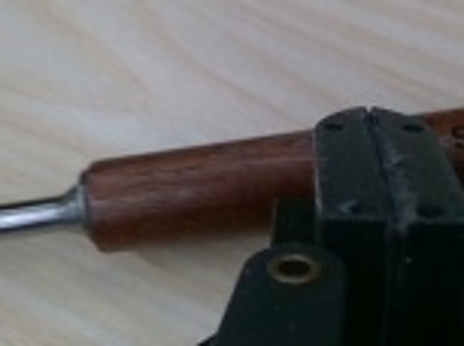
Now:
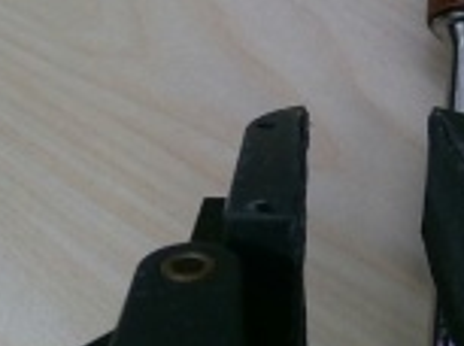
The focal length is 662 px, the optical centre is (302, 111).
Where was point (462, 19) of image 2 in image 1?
moved
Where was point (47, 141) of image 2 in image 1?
out of view
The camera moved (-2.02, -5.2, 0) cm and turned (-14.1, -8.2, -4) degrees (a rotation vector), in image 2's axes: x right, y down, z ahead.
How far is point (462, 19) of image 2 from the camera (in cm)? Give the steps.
Same point in image 1: it moved, so can't triangulate
Depth ≈ 14.1 cm
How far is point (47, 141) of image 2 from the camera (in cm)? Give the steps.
Same point in image 1: out of view, so can't triangulate
Depth ≈ 16.2 cm
